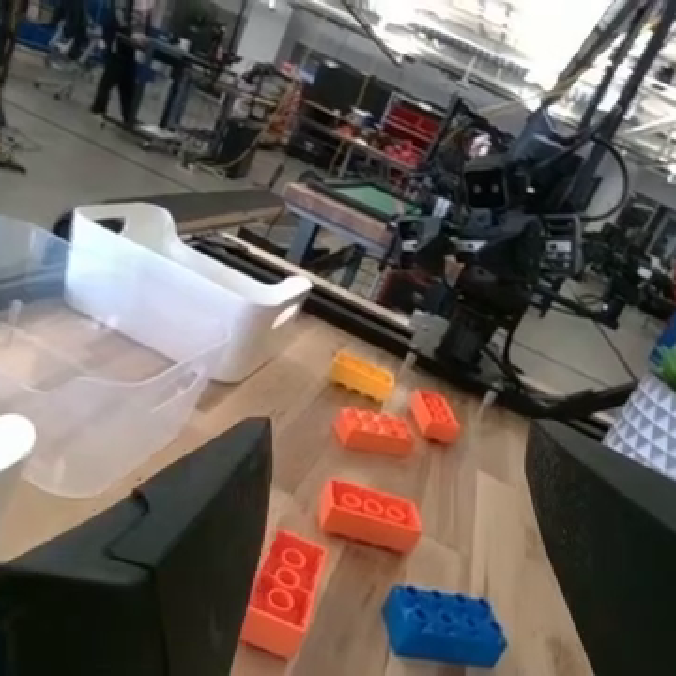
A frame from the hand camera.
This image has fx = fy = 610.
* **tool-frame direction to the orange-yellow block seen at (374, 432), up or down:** down
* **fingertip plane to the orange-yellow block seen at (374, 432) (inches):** 13.7
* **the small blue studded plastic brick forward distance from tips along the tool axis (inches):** 6.1
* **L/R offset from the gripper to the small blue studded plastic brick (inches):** right by 1.5
